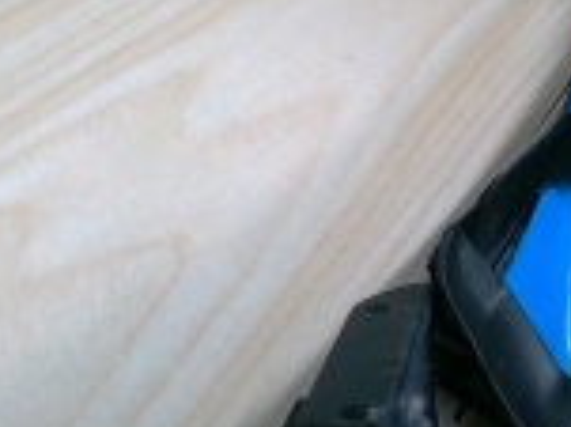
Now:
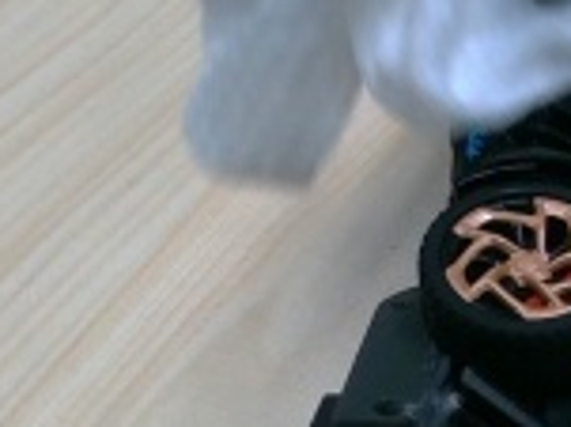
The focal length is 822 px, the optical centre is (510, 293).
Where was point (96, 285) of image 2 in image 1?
out of view
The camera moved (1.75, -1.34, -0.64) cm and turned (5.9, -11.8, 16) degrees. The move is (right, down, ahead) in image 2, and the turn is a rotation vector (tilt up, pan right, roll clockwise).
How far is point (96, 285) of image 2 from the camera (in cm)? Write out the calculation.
Match in image 1: out of view, so can't triangulate
Depth: about 17.3 cm
